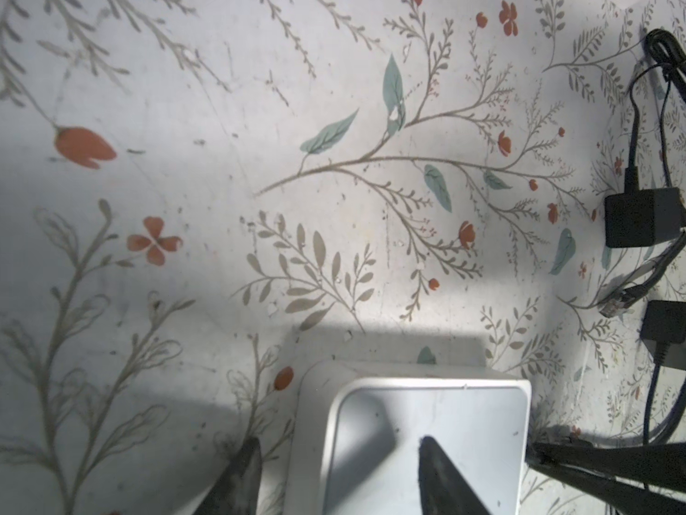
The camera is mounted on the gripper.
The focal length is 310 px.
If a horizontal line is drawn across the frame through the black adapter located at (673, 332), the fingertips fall below it.
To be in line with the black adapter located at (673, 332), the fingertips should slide 26 centimeters right.
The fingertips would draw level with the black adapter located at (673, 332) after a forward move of 13 centimeters.
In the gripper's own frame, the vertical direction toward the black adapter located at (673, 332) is down.
